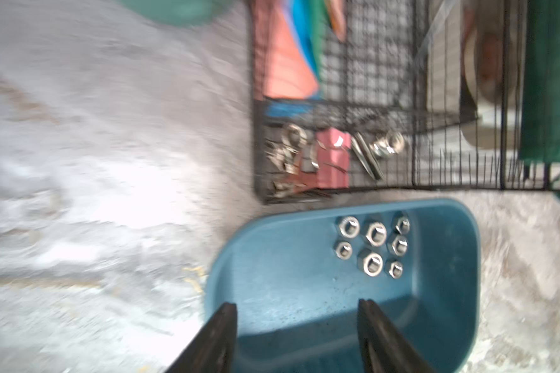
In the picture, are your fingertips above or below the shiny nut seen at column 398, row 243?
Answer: Below.
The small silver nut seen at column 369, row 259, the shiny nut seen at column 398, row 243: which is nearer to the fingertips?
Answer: The small silver nut.
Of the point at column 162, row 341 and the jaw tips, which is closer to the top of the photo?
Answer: The jaw tips.
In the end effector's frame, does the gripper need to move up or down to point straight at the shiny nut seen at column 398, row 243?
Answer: Down.
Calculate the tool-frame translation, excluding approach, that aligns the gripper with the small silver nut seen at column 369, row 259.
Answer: Right 3.0 inches and down 3.0 inches.
